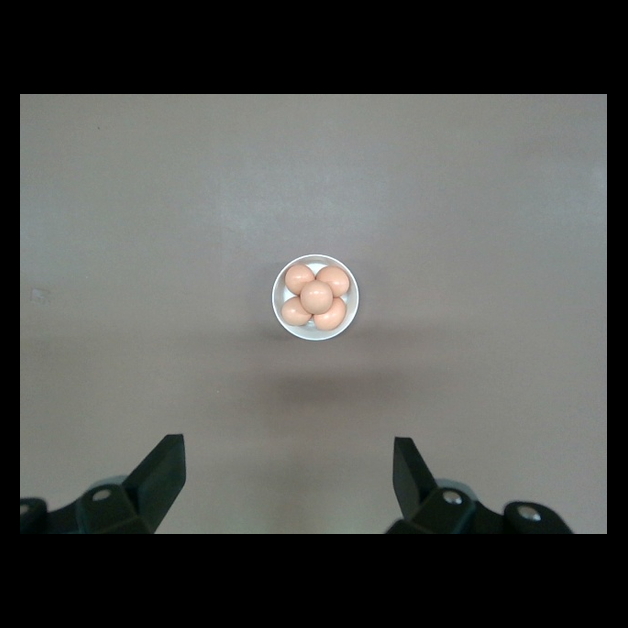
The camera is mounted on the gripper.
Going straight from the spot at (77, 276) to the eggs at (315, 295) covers 14 inches.
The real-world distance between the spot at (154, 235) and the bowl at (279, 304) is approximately 8 inches.
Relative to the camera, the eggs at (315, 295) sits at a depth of 19 inches.
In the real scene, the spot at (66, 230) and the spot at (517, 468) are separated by 32 inches, point to point.
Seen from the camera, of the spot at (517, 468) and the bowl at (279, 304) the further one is the spot at (517, 468).
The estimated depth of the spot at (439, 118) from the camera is 20 inches.
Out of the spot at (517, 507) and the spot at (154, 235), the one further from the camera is the spot at (154, 235).
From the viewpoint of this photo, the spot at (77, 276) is 21 inches away.
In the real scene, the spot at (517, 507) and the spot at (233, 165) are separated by 21 inches, point to point.
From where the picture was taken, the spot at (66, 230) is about 20 inches away.
